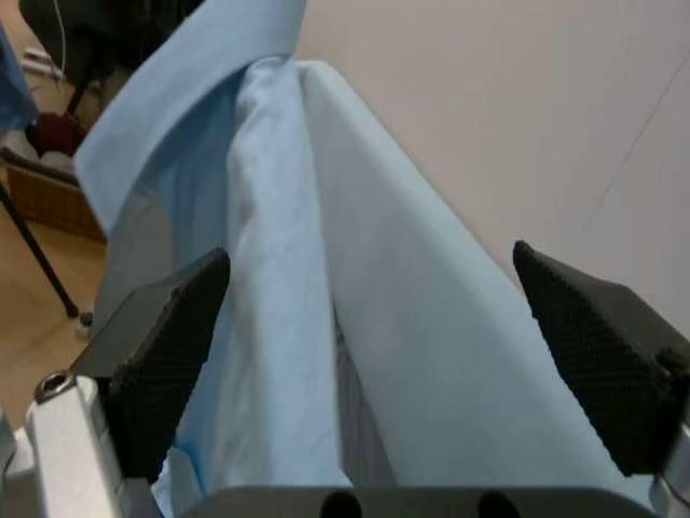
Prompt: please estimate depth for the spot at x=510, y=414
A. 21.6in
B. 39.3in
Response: A. 21.6in

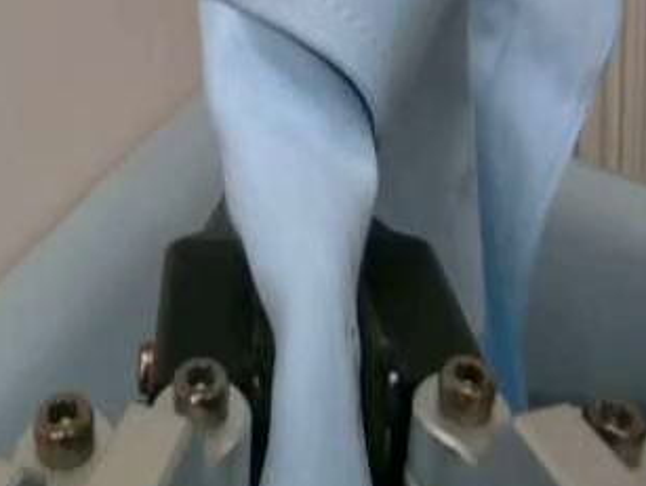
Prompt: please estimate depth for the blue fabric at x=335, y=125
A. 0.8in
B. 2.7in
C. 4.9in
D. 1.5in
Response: C. 4.9in

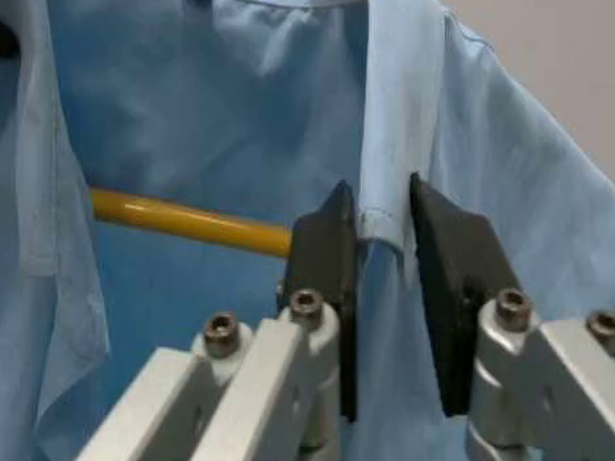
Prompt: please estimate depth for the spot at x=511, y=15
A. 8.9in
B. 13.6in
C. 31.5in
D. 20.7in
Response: D. 20.7in

